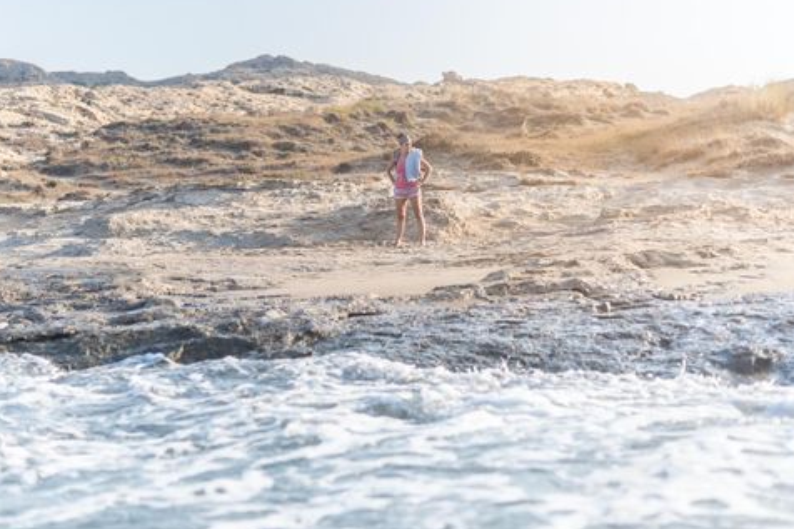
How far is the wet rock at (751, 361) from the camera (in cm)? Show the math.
Edge pixels: (712, 358), (779, 362)
Physical size ≈ 35.1 cm
Size in the image = √((779 − 712)² + (362 − 358)²) = 67 px
Focal length ≈ 1070 px
Distance from the camera = focal length × physical size / size in the image = 1070 × 35.1 / 67 = 560.6 cm
